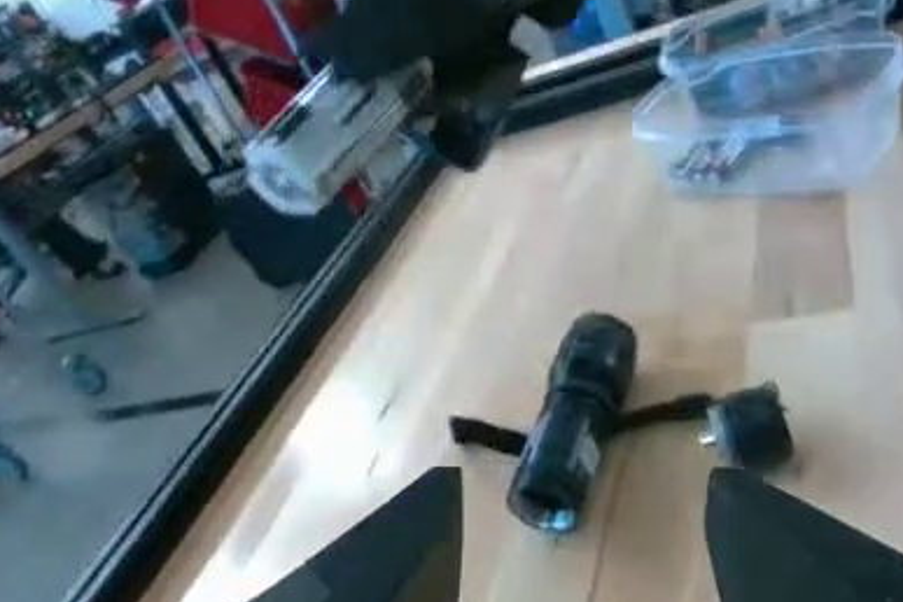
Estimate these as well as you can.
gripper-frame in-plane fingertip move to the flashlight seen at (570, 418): 6 millimetres to the right, 56 millimetres down.
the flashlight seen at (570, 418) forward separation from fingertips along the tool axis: 157 millimetres.
